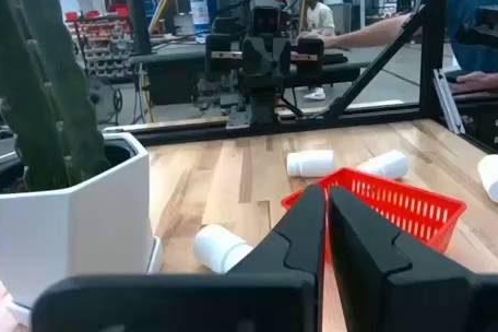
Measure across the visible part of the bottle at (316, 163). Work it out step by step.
Real size ≈ 6.7 cm
Edge pixels: (287, 163), (333, 163)
Apparent size = 333 - 287 = 46 px
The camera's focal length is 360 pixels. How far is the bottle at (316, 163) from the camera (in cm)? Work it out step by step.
Depth = focal length * real size / apparent size = 360 * 6.7 / 46 = 52.4 cm
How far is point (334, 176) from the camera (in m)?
0.414
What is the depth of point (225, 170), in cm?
54.3
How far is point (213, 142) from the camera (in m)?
0.662
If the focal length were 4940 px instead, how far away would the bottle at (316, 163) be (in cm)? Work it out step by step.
Depth = focal length * real size / apparent size = 4940 * 6.7 / 46 = 719.5 cm
